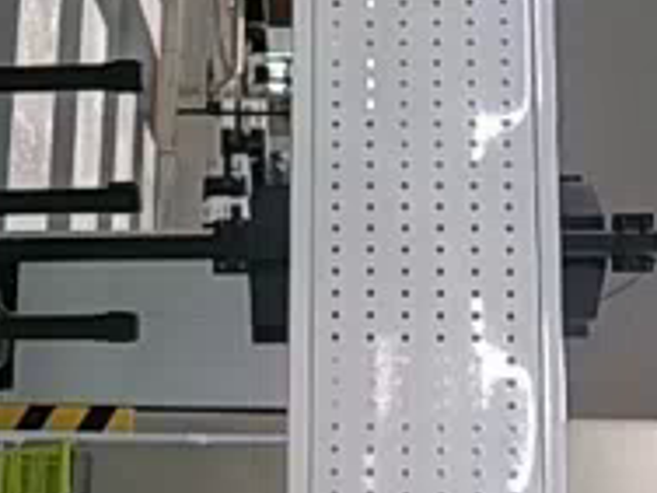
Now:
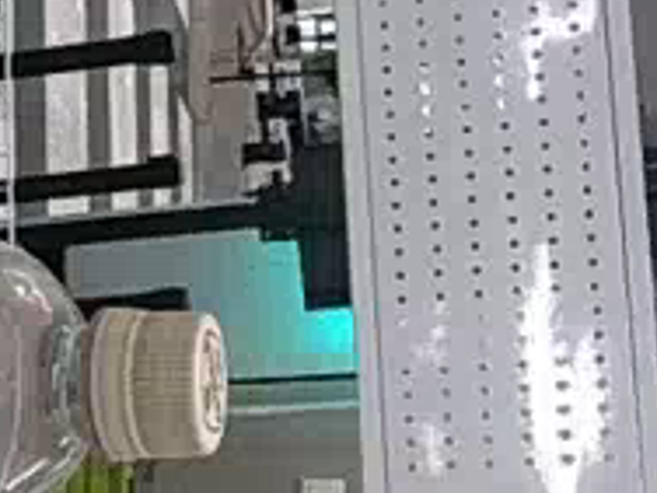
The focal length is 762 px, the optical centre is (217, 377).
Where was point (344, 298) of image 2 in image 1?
[286, 334]
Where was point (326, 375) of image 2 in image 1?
[270, 409]
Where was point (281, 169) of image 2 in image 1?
[240, 204]
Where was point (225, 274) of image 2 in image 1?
[175, 302]
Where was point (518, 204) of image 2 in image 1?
[446, 258]
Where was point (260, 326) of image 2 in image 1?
[207, 356]
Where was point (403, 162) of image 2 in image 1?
[345, 210]
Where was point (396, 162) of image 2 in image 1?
[338, 210]
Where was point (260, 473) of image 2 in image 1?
out of view
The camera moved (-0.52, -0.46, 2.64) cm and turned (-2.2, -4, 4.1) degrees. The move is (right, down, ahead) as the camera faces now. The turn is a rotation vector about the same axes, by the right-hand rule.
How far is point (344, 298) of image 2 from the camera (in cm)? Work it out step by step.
In image 1: (286, 334)
Lens distortion: small
Corrected for the turn = (286, 334) rotated by (2.2, 4, -4.1) degrees = (336, 297)
Shift in x = 336 - 344 = -8 px, too small to triangulate
Estimated depth ~ 154.9 cm
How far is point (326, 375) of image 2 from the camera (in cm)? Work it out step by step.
In image 1: (270, 409)
Lens distortion: small
Corrected for the turn = (270, 409) rotated by (2.2, 4, -4.1) degrees = (325, 374)
Shift in x = 325 - 326 = -1 px, too small to triangulate
Estimated depth ~ 213.7 cm
